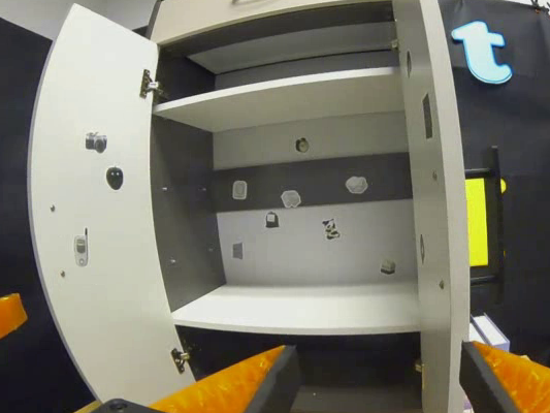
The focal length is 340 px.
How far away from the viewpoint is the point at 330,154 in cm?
73.9

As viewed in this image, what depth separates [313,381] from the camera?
0.57 meters

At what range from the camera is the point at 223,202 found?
32.84 inches

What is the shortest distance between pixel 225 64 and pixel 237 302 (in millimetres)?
634

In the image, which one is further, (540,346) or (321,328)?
(540,346)

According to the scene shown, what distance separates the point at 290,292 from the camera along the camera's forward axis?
70.7cm

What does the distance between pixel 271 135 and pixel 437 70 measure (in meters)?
0.61

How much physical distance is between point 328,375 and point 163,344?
0.33 metres

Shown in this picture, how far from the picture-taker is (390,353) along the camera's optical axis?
61.8 centimetres

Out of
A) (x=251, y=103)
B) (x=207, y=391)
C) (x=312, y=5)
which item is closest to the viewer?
(x=207, y=391)

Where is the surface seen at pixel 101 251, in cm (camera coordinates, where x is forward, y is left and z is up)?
(47.5, 28.5, -7.9)

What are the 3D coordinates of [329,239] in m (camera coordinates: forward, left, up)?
(0.747, -0.124, -0.085)

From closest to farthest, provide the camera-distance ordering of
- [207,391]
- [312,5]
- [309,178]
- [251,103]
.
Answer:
[207,391], [312,5], [251,103], [309,178]

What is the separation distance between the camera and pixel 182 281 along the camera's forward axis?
0.67 metres

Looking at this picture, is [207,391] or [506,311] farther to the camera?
[506,311]

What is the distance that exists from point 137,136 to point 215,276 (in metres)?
0.41

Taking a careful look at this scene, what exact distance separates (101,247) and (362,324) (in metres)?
0.44

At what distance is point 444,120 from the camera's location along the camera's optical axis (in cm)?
19.1

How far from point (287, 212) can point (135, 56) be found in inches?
20.44

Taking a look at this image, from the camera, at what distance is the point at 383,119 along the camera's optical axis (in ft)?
2.28

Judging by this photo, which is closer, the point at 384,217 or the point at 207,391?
the point at 207,391

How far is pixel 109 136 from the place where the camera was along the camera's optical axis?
1.664 feet

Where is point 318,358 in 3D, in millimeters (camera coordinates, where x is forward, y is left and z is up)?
(655, -74, -379)
